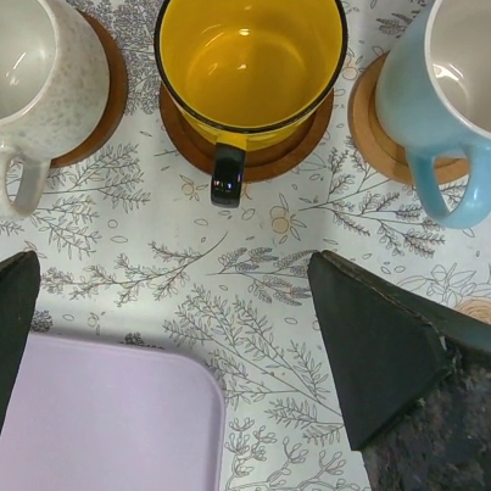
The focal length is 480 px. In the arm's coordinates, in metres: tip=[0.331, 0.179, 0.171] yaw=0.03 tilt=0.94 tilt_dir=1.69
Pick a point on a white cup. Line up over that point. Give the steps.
White cup: at (7, 60)
Where the gripper would land: (209, 248)
Gap right in the picture ≈ -0.124 m
Gap up in the picture ≈ 0.119 m
Picture right, in the arm's axes = (cos(yaw), sin(yaw)) = (cos(0.03), sin(0.03)) = (1.000, 0.030)
Picture up, in the arm's axes = (-sin(yaw), cos(yaw)) = (-0.030, 1.000)
Move = gap right · picture right + gap up · picture up = -0.124 · (1.000, 0.030) + 0.119 · (-0.030, 1.000) = (-0.128, 0.115) m
Goal = tip + move = (0.331, 0.179) + (-0.128, 0.115) = (0.203, 0.294) m
Length of the move = √((-0.128)² + 0.115²) = 0.172 m
Lined up before moving (within 0.02 m)? 0.172 ≥ 0.02, so no
